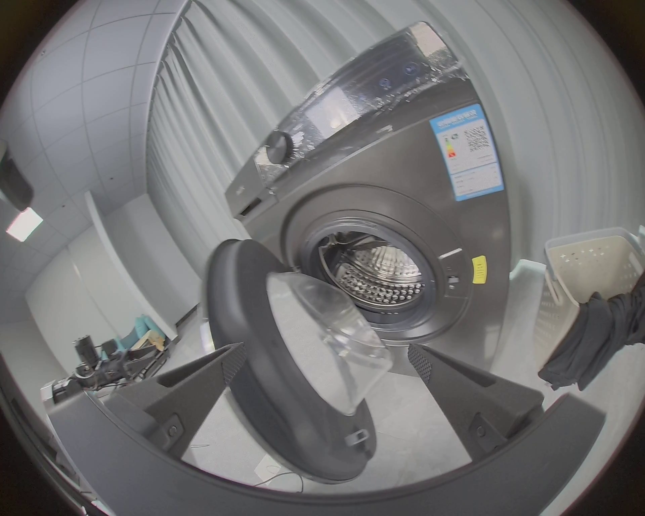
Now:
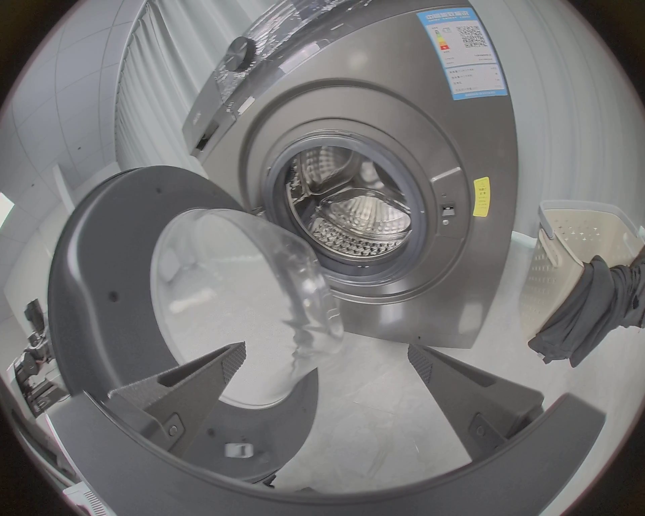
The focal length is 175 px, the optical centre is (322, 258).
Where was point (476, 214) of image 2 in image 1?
[475, 282]
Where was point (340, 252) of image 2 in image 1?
[365, 300]
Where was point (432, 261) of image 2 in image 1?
[442, 314]
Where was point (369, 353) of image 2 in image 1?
[393, 387]
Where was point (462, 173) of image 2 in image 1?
[463, 253]
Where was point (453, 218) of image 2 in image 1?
[457, 284]
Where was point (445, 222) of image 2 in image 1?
[452, 287]
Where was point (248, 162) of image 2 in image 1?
[288, 233]
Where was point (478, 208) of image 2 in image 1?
[477, 278]
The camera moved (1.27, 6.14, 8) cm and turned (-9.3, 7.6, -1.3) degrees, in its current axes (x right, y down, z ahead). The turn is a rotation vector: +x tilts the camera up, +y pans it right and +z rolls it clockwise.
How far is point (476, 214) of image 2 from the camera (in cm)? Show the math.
In image 1: (475, 282)
Lens distortion: too large to triangulate
Depth by eye ≈ 18.2 cm
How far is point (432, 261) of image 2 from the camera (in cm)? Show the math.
In image 1: (442, 314)
Lens distortion: too large to triangulate
Depth by eye ≈ 26.8 cm
